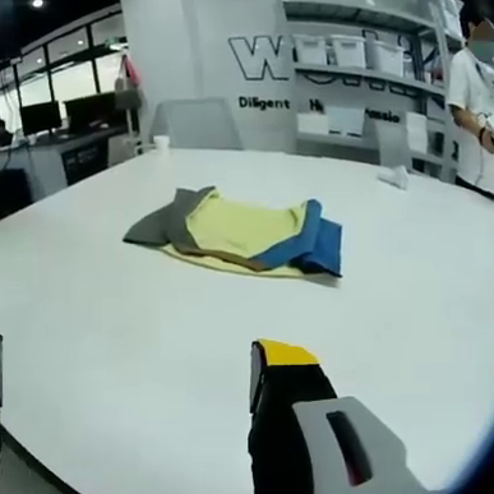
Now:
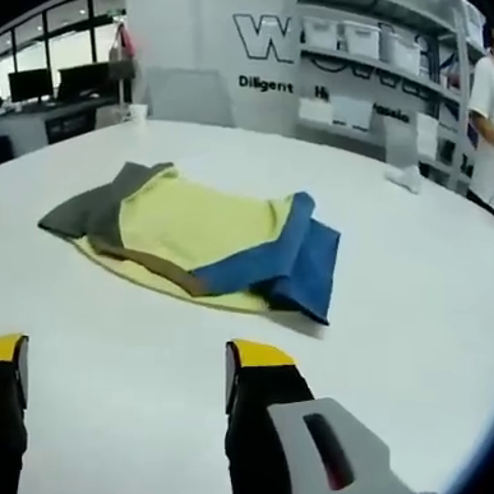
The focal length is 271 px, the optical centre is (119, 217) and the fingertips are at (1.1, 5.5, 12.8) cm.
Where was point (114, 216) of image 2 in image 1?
[185, 227]
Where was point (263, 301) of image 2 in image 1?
[299, 270]
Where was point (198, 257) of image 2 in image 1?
[252, 249]
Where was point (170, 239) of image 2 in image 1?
[230, 239]
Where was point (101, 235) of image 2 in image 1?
[181, 241]
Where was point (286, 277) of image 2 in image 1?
[310, 253]
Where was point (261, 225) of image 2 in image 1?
[287, 225]
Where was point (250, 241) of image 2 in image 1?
[283, 236]
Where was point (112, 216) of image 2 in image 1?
[184, 227]
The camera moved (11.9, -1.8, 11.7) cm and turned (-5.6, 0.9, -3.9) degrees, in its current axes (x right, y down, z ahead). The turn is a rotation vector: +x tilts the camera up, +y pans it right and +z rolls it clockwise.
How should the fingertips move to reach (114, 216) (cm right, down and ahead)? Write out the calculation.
Same point in image 1: (185, 227)
Lens distortion: small
Without the rotation = (185, 227) rotated by (5.6, -0.9, 3.9) degrees = (181, 205)
Parallax in x = 181 - 114 = 67 px
Pixels from centre = 181 - 119 = 62 px
Depth = (focal length · move right - pixels from centre · move ahead) / parallax = (271 · 11.9 - 62 · 11.7) / 67 = (3224.9 - 725.4) / 67 = 2499.5 / 67 = 37.3 cm
Right of the camera = (x - centre x) · depth / focal length = (114 - 119) · 37.3 / 271 = -0.7 cm
Down from the camera = (y - centre y) · depth / focal length = (216 - 217) · 37.3 / 271 = -0.1 cm
From the fingertips = (right, down, depth) - fingertips = (-0.7, -0.1, 37.3) - (1.1, 5.5, 12.8) = (-1.8, -5.6, 24.5) cm
Between the fingers? no
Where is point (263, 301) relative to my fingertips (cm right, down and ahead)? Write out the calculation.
Same point in image 1: (299, 270)
Lens distortion: too large to triangulate
Estimated depth ≈ 22.2 cm
Right of the camera ≈ 13.7 cm
Down from the camera ≈ 7.9 cm
From the fingertips = (right, down, depth) - fingertips = (13.7, 7.9, 22.2) - (1.1, 5.5, 12.8) = (12.6, 2.4, 9.4) cm
Between the fingers? no
